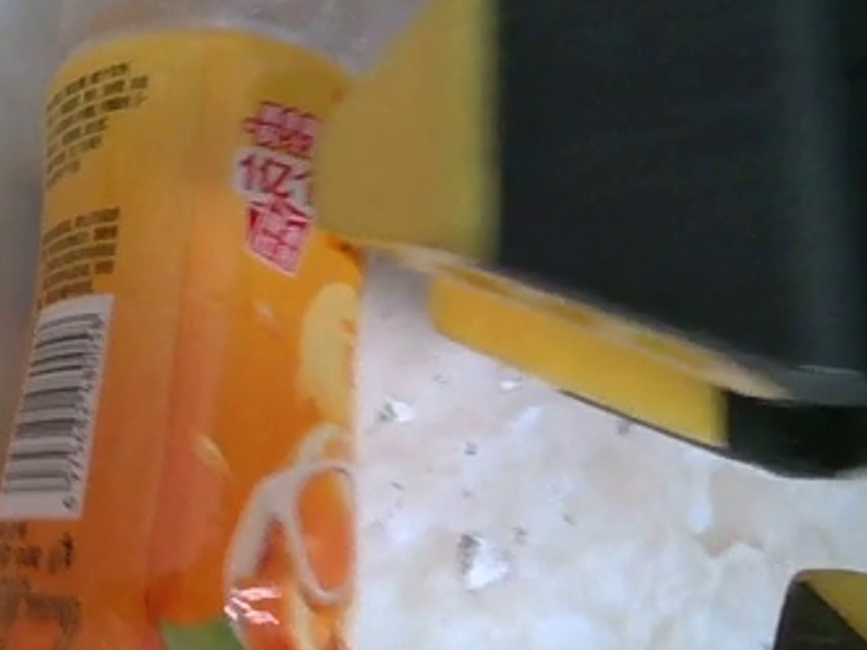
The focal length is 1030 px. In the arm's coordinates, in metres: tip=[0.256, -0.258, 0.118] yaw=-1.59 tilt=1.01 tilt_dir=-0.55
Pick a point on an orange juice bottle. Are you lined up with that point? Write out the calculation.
Orange juice bottle: pixel (186, 465)
Going straight down, the gripper lands at: (90, 613)
Error right in the image: about 0.011 m
Error up in the image: about 0.019 m
Image right, in the arm's axes = (cos(yaw), sin(yaw)) = (cos(-1.59), sin(-1.59)) = (-0.019, -1.000)
Image up, in the arm's axes = (-sin(yaw), cos(yaw)) = (1.000, -0.019)
Move = error right * image right + error up * image up = 0.011 * (-0.019, -1.000) + 0.019 * (1.000, -0.019) = (0.019, -0.011) m
Target = tip + move = (0.256, -0.258) + (0.019, -0.011) = (0.275, -0.269) m
Length of the move = sqrt(0.019^2 + (-0.011)^2) = 0.022 m
Lined up (within 0.02 m)? 0.022 >= 0.02, so no
